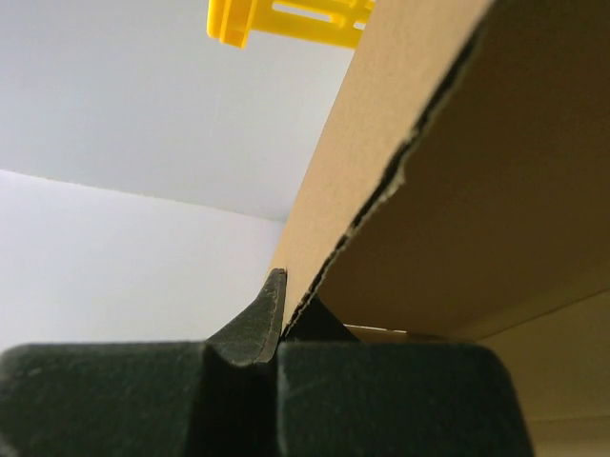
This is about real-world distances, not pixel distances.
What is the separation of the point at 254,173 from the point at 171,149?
0.176 meters

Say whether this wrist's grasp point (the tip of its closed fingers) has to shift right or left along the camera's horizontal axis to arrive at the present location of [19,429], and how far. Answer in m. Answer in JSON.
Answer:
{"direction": "left", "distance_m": 0.017}

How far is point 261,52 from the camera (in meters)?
0.569

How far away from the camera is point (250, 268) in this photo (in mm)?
887

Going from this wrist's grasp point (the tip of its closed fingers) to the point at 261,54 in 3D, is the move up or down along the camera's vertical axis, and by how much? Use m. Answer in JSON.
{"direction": "up", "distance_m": 0.289}

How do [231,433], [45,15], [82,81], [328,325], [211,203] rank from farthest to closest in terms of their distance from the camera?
[211,203]
[82,81]
[45,15]
[328,325]
[231,433]

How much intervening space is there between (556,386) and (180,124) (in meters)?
0.675

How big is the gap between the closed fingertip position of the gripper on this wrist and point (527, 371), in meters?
0.194

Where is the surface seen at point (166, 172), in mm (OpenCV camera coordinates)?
(-309, -126, 816)

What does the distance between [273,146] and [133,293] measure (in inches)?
16.52

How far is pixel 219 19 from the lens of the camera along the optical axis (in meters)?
0.209

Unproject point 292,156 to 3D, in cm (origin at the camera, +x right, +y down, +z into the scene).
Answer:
(-3.2, -15.2, 76.9)

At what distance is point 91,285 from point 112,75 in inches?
16.24

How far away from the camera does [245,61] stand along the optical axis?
581mm

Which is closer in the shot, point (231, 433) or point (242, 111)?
point (231, 433)

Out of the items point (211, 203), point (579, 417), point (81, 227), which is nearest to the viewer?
point (579, 417)

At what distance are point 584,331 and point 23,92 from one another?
0.820m

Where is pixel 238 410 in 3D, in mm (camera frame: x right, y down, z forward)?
(-9, 25, 51)

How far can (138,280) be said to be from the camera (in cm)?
79.0

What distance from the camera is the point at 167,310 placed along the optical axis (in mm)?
781

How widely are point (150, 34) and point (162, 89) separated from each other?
0.097 metres

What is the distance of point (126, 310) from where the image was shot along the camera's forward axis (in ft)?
2.476

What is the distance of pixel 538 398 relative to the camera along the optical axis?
9.31 inches

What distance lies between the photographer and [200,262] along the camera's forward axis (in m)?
0.854

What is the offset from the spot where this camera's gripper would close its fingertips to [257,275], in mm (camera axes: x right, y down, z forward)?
(-111, 87, 737)

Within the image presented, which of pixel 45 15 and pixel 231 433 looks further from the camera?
pixel 45 15
